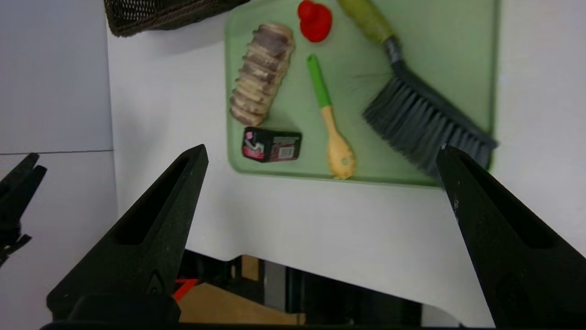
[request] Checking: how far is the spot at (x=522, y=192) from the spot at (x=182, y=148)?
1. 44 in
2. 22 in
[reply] 2. 22 in
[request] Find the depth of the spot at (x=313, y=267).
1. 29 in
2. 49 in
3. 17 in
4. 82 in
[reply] 3. 17 in
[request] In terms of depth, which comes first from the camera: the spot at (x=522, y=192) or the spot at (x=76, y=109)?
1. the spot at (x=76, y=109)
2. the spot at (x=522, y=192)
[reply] 2. the spot at (x=522, y=192)
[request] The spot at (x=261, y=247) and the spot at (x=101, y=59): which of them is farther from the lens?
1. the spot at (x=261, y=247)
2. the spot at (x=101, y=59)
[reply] 2. the spot at (x=101, y=59)
